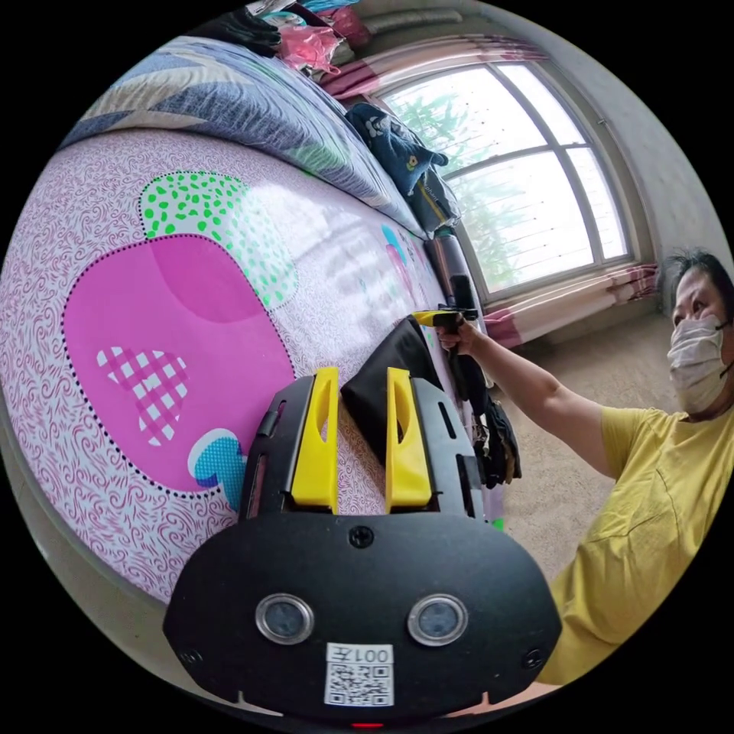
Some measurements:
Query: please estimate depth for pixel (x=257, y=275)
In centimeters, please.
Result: around 14.3cm
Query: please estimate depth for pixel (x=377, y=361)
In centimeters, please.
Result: around 23.9cm
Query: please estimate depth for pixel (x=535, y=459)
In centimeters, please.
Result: around 89.0cm
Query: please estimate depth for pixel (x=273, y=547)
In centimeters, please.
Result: around 4.1cm
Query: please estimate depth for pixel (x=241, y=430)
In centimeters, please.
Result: around 10.9cm
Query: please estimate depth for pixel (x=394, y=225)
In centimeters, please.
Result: around 63.8cm
